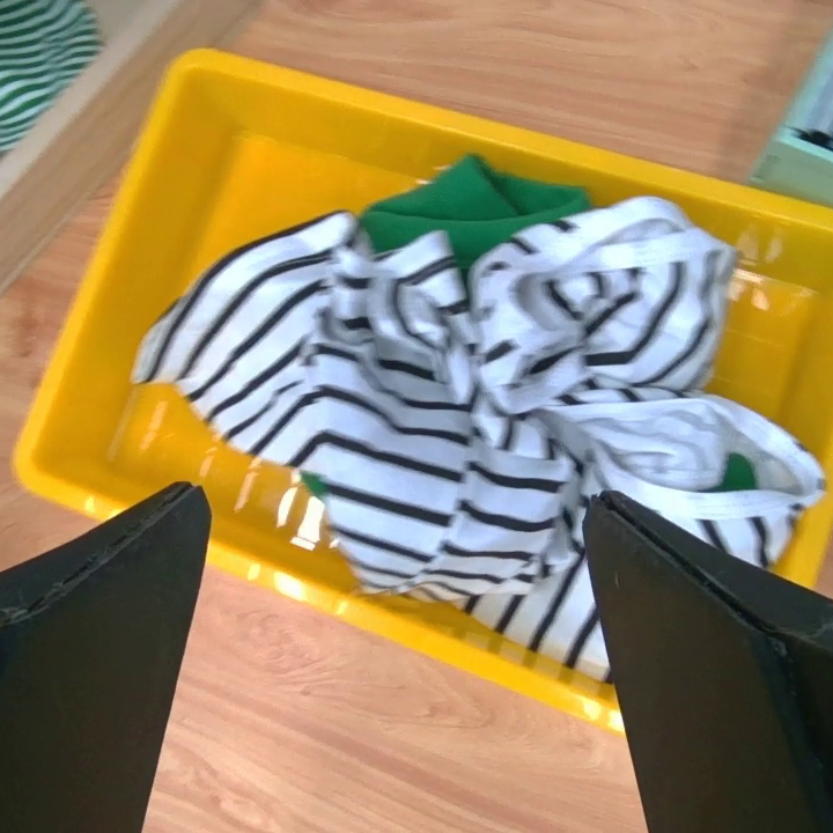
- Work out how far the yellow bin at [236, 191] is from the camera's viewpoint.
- 444 millimetres
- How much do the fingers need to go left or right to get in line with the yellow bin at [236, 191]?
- Left by 94 millimetres
